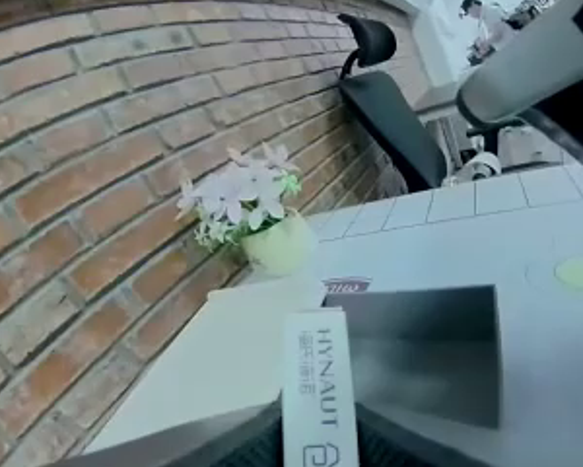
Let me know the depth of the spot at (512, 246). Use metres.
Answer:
Somewhere near 0.266 m.
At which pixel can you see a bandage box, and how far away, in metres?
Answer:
(321, 368), 0.090 m
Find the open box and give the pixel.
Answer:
(444, 349)
